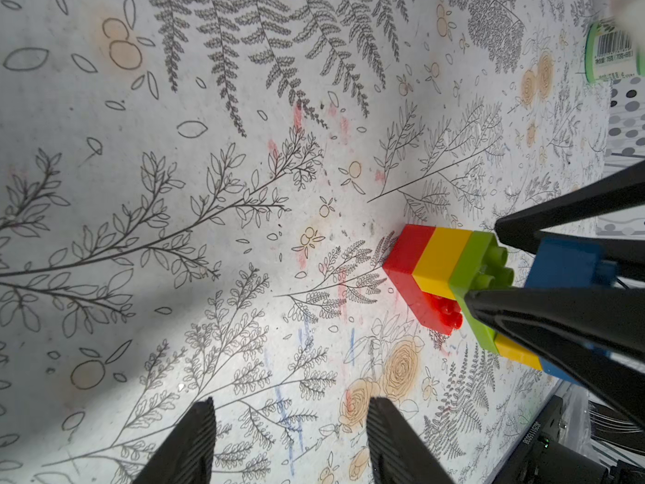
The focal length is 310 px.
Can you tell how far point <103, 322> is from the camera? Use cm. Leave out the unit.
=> 9.2
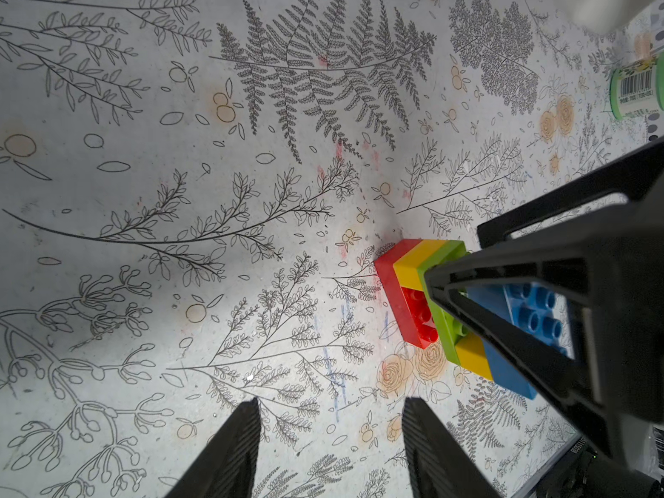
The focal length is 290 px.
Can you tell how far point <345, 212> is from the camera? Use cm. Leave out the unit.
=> 18.1
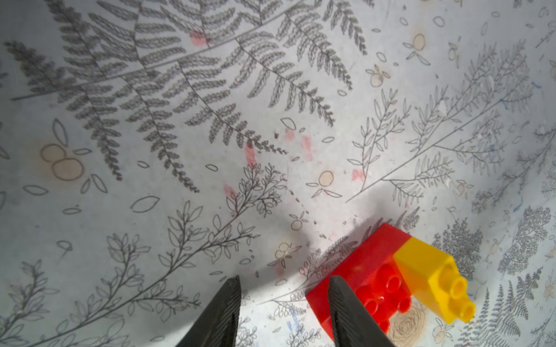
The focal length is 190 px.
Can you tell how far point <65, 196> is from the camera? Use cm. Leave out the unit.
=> 7.2
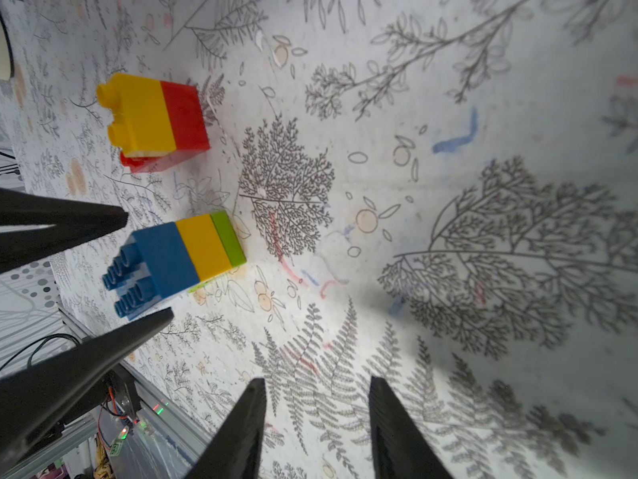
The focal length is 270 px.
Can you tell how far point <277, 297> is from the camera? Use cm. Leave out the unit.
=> 14.7
